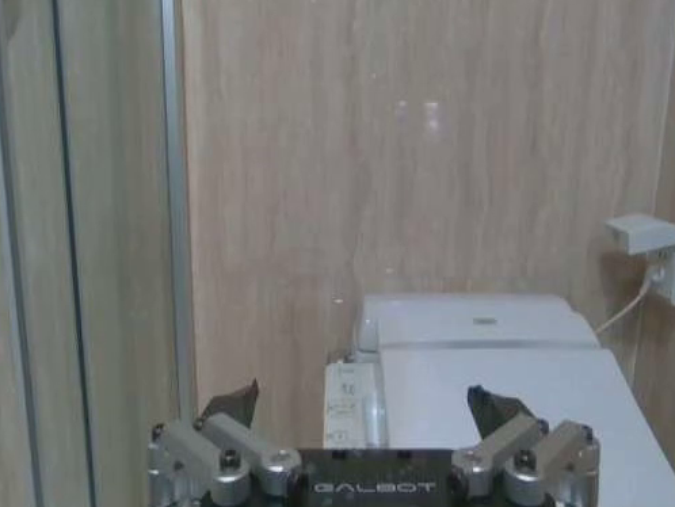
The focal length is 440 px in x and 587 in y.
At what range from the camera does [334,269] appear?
1003mm

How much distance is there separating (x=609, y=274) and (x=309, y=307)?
71.0 centimetres

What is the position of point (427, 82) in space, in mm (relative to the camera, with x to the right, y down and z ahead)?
(196, -279, 950)

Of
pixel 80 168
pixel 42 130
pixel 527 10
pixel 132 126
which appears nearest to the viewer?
pixel 42 130

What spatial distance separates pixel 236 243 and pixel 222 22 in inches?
13.89

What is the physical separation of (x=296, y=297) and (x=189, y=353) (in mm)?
262

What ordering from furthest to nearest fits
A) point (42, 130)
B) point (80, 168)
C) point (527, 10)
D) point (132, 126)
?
point (527, 10), point (132, 126), point (80, 168), point (42, 130)

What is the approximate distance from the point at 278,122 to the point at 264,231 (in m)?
0.181

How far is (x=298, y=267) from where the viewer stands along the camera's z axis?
1.001m

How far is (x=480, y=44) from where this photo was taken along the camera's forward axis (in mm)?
940

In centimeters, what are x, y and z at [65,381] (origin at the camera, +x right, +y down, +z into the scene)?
(-37.6, 13.3, 61.1)

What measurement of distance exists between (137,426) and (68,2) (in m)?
0.572

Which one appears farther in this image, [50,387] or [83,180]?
[83,180]

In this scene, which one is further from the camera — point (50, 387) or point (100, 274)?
point (100, 274)

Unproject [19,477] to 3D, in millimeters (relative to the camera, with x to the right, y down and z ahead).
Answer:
(-739, 392, 1026)

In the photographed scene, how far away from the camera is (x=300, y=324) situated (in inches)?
39.92

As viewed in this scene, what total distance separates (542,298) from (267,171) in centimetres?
60.8

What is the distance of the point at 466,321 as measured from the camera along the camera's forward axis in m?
0.771

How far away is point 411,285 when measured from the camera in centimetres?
101.7

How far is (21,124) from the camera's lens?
0.564 meters

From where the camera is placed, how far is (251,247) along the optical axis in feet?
3.263

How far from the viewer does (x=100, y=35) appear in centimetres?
70.8

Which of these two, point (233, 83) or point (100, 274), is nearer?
point (100, 274)
